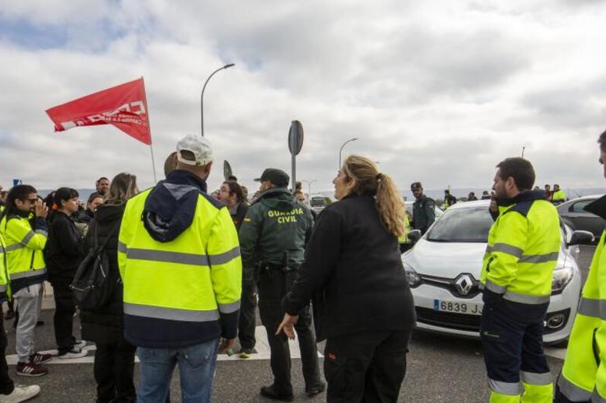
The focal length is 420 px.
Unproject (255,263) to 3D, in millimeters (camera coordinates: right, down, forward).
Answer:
(-443, 569, 3768)

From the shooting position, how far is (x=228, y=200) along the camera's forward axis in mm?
6180

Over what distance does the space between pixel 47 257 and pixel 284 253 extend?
2.75 m

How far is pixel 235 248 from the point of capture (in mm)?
2328

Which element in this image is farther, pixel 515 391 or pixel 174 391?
pixel 174 391

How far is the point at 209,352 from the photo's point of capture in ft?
7.36

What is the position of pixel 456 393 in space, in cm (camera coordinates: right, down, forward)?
(134, 170, 373)

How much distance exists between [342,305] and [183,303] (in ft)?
2.78

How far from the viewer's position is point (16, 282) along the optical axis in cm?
399

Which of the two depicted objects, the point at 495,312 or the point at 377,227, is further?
the point at 495,312

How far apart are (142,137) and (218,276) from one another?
6.05m

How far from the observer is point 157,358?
217 centimetres

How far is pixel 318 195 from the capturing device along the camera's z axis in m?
34.1

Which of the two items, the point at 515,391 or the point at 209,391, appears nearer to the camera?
the point at 209,391

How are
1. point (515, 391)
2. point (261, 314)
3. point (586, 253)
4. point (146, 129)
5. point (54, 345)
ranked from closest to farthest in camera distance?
point (515, 391), point (261, 314), point (54, 345), point (146, 129), point (586, 253)

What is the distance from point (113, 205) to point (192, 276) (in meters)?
1.36

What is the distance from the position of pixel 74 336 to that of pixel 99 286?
7.43ft

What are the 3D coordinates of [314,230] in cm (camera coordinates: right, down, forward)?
(6, 17, 235)

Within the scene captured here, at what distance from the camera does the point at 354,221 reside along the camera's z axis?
2.29 metres

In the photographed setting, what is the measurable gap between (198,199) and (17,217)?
2986 millimetres

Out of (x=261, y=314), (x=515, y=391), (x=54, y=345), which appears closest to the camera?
(x=515, y=391)

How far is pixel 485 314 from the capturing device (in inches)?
119

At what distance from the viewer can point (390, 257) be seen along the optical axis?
2360 mm
